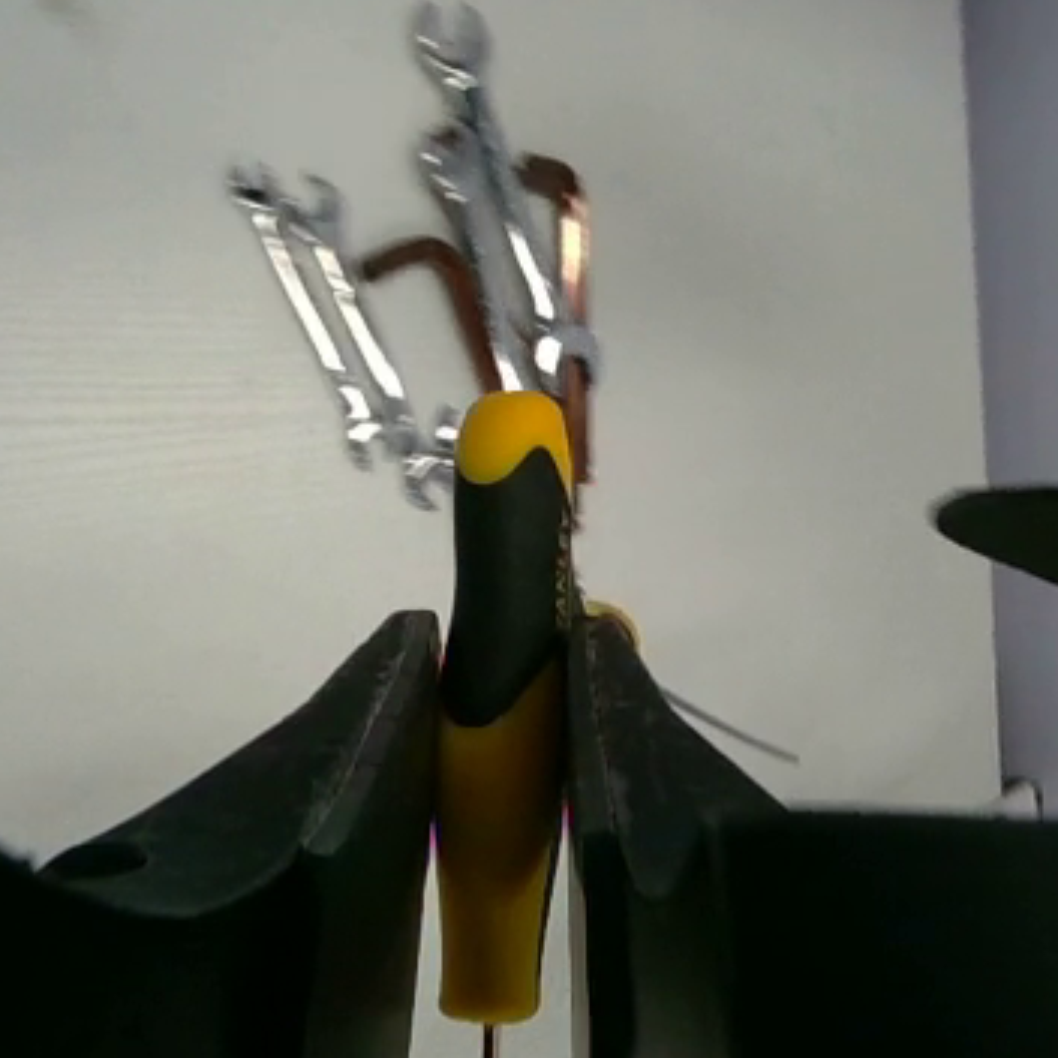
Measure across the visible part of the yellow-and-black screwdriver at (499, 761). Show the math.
True size: about 7.3 cm
Opposite edges: (481, 1022), (525, 393)
Size in pixels = sqrt((525 - 481)^2 + (1022 - 393)^2) = 631 px
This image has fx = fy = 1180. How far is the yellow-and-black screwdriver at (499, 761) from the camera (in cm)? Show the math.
Distance from the camera = focal length * true size / size in pixels = 1180 * 7.3 / 631 = 13.7 cm
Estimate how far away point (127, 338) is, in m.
0.388
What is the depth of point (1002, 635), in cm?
85.4
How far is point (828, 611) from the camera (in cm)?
67.0
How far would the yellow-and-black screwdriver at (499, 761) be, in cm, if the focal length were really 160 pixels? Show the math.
Distance from the camera = focal length * true size / size in pixels = 160 * 7.3 / 631 = 1.9 cm
